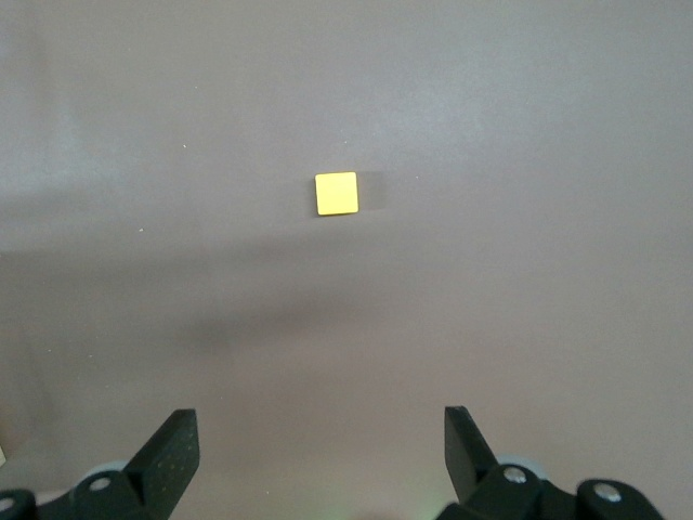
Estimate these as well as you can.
In this picture, how far from the camera is the point at column 556, row 130?
541 mm

Could you estimate how far the point at column 485, row 218 is from the camera?
568 mm

For this image, is the camera closer to the point at column 162, row 322 or not, when compared with the point at column 179, row 20? Reply YES or NO.
NO

Need depth of the point at column 664, row 285 from the camera.
575 mm

